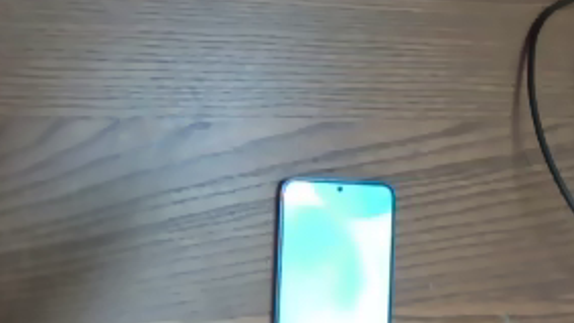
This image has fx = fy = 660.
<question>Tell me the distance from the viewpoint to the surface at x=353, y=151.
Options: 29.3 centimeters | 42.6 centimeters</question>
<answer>42.6 centimeters</answer>
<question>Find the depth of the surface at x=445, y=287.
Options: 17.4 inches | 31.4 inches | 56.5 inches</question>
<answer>17.4 inches</answer>
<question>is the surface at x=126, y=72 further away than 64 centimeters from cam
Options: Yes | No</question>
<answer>No</answer>
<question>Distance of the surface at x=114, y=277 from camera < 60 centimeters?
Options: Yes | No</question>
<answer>Yes</answer>
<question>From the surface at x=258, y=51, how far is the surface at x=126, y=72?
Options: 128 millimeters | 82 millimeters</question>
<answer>82 millimeters</answer>
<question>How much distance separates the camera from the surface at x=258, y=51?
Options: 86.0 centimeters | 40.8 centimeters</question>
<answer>40.8 centimeters</answer>
